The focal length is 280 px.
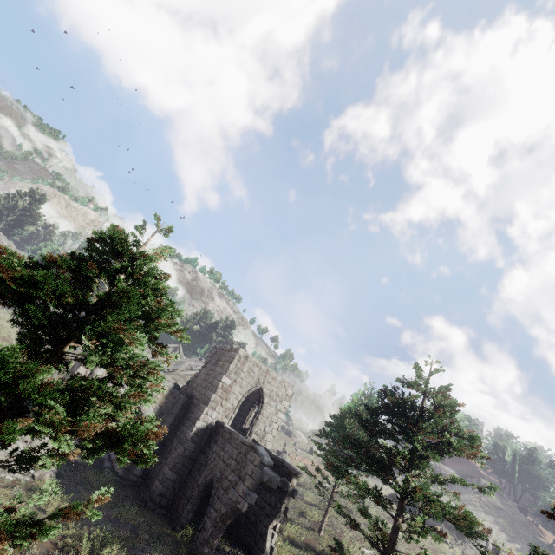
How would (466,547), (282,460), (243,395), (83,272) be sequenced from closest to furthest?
(83,272), (282,460), (243,395), (466,547)

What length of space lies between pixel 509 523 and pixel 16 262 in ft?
227

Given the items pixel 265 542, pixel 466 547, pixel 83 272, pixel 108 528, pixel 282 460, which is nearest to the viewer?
pixel 83 272

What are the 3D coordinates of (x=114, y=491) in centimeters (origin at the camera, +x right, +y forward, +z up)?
(-895, 1528, -1177)

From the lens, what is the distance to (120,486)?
52.5ft

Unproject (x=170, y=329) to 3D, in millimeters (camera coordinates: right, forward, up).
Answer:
(-2806, 7270, -1374)

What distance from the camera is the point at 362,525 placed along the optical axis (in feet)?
76.7

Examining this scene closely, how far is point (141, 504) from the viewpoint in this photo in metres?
15.2

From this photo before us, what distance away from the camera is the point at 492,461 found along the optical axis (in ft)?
214

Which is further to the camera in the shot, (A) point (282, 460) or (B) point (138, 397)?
(A) point (282, 460)

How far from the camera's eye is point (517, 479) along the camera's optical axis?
183 ft

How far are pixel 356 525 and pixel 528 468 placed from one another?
2773 inches

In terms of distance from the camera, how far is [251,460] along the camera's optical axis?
1338 centimetres

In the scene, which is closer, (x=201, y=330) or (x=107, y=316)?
(x=107, y=316)

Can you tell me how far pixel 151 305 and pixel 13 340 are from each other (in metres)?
30.8

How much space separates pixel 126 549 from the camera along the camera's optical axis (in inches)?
448

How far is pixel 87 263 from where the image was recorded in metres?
6.71

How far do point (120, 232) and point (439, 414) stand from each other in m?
13.5

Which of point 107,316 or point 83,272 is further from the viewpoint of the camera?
point 83,272

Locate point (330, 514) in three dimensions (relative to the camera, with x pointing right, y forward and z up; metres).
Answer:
(4.44, 23.09, -19.74)

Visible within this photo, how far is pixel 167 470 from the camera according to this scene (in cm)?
1595

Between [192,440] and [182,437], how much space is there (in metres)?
0.87

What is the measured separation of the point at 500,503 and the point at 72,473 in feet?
232
